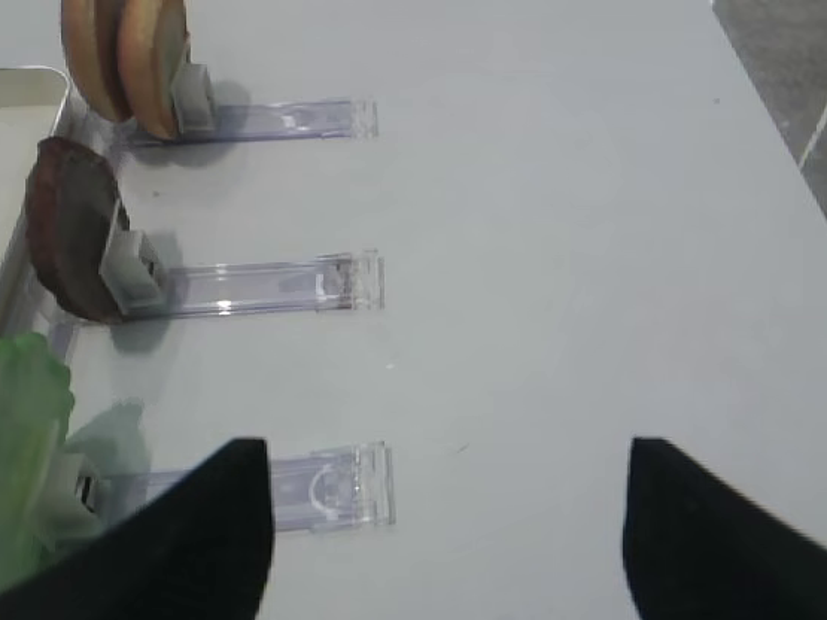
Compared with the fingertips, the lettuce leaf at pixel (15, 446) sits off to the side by 149 millimeters left.
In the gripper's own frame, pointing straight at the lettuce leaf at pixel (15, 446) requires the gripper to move down.
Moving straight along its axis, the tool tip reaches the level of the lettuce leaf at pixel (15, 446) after 118 millimeters.
